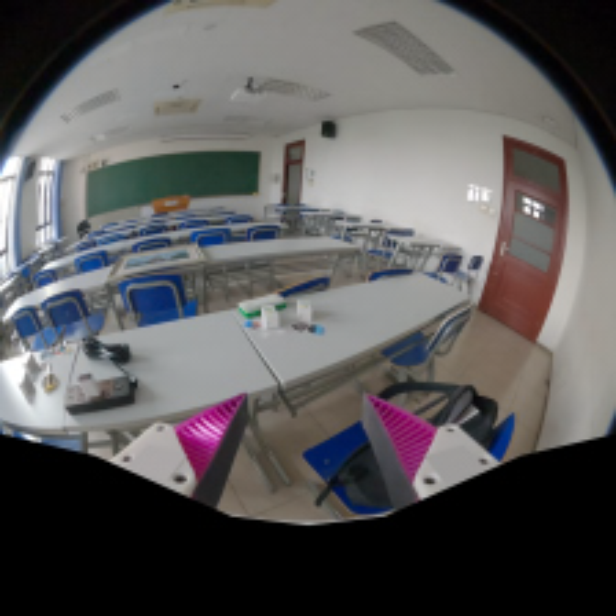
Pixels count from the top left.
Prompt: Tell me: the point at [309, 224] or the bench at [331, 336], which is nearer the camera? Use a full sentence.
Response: In the depth comparison of the point at [309, 224] and the bench at [331, 336], the closer one is the bench at [331, 336].

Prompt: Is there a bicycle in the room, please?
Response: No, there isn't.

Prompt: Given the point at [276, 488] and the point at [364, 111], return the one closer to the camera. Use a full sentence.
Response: Of the point at [276, 488] and the point at [364, 111], the camera is closer to the point at [276, 488].

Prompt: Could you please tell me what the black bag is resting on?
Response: The black bag is resting on a blue chair.

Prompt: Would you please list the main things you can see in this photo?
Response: I can see long pale tables, blue chairs, a green board, reddish-brown doors, windows, a black bag, a few small items on the tables and a gripper with pink ridged fingers.

